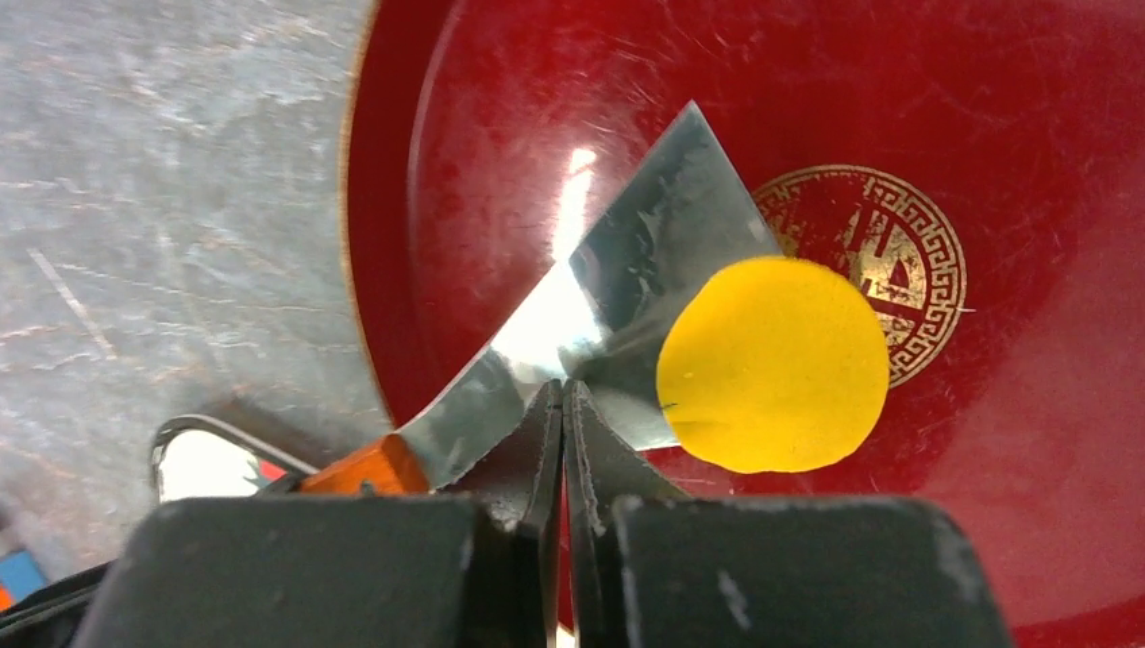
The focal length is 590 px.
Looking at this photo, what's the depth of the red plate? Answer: 148 mm
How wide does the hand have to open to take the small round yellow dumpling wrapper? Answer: 49 mm
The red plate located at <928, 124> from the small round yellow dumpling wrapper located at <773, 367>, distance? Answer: 79 mm
